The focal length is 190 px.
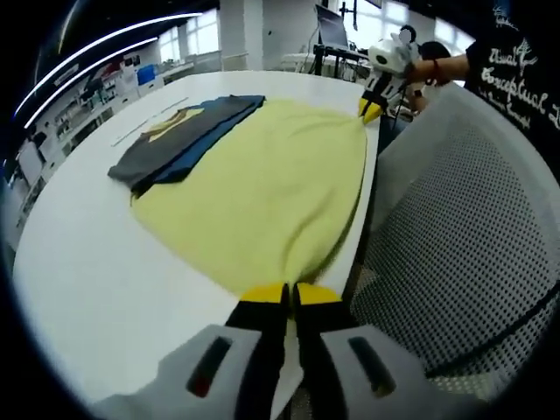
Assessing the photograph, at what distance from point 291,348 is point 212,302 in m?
0.069

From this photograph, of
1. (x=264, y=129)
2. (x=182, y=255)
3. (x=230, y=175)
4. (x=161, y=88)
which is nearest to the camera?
(x=182, y=255)

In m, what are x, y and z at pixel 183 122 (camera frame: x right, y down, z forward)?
(-0.217, -0.171, 0.309)

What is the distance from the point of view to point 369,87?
11.48 inches

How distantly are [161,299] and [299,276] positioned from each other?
0.398 ft

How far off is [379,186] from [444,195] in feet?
0.323

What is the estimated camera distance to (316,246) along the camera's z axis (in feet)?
0.473

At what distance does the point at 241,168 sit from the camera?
8.46 inches

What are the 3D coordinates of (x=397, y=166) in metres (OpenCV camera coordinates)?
(0.134, -0.048, 0.194)

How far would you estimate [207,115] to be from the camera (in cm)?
32.3

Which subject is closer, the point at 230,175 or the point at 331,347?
the point at 331,347

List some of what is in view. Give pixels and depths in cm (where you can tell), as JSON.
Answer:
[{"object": "white table", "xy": [96, 270]}, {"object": "yellow garment", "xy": [262, 180], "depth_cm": 19.9}]

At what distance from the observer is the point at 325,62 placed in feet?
5.068

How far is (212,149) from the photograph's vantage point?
0.803 ft

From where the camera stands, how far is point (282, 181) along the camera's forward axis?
0.642 feet

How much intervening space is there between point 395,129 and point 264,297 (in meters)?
0.920

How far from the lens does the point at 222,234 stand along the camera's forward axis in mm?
157
